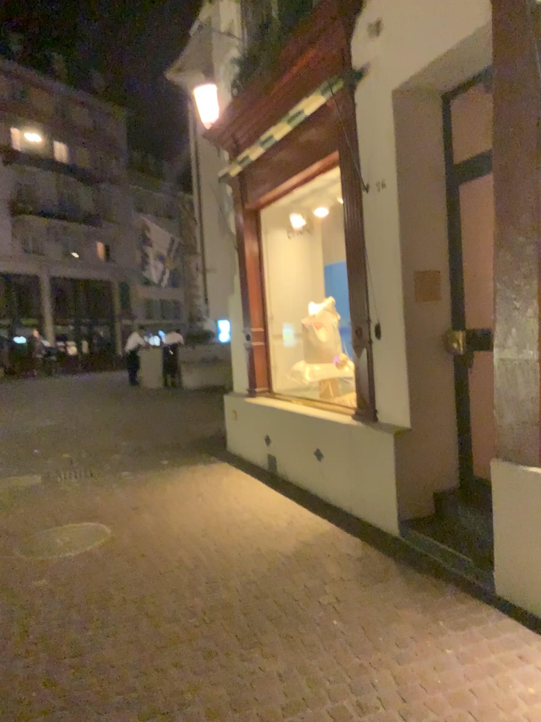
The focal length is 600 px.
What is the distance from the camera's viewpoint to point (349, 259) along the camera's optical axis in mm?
4500

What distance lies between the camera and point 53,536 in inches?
185

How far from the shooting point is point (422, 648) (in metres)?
2.68

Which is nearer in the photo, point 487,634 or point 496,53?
point 487,634

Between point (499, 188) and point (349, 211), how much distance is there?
5.04ft

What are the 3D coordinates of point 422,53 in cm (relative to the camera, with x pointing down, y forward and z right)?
(-175, 354, 90)

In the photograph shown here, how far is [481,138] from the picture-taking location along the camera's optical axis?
404cm

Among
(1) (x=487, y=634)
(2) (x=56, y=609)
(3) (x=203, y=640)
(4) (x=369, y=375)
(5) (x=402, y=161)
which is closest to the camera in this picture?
(1) (x=487, y=634)

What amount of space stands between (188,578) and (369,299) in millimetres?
2261

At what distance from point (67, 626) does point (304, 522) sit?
6.15 feet

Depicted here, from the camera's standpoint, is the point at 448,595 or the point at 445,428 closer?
the point at 448,595

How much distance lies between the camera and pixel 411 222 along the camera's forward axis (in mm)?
3967

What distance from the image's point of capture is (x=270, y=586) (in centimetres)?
346

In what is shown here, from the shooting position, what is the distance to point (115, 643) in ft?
9.86

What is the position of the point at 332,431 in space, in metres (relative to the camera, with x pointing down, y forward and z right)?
(0.63, 4.82, 0.51)

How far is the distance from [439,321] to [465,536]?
1391 mm

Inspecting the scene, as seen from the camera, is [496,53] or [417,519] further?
[417,519]

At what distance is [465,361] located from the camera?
4.05 m

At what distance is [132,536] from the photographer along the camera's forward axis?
4535 mm

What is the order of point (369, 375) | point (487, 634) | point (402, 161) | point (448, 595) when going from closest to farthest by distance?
1. point (487, 634)
2. point (448, 595)
3. point (402, 161)
4. point (369, 375)

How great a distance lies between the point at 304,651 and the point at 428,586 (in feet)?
2.84

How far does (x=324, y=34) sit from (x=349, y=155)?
34.8 inches

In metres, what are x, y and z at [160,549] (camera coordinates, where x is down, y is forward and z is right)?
(1.37, 4.19, -0.75)
